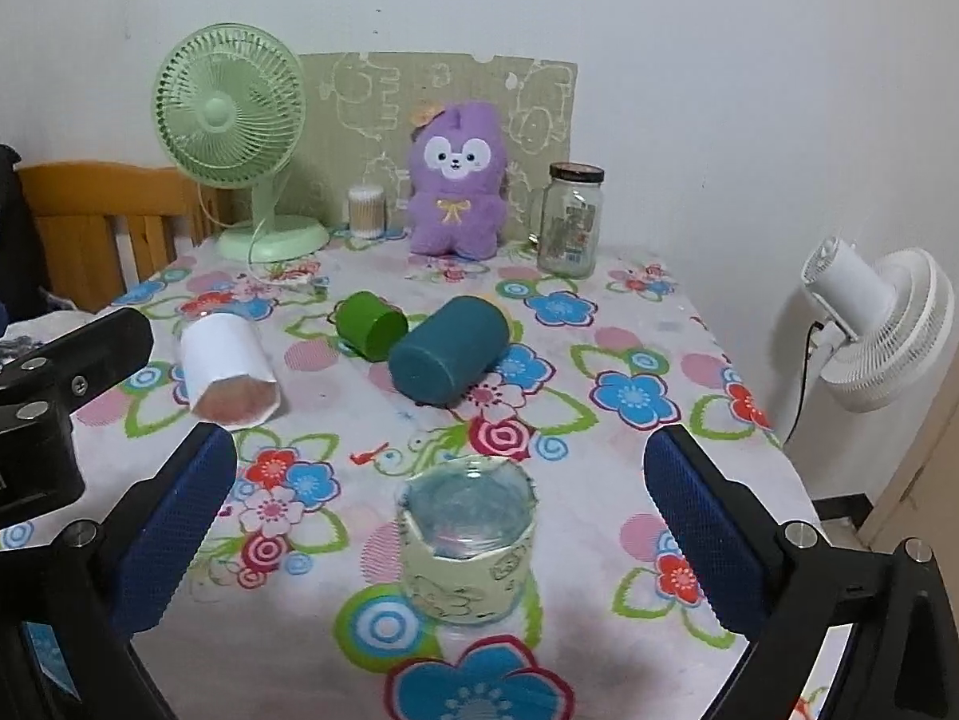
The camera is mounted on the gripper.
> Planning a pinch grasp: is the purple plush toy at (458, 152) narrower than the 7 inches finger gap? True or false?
true
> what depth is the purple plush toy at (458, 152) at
~0.661 meters
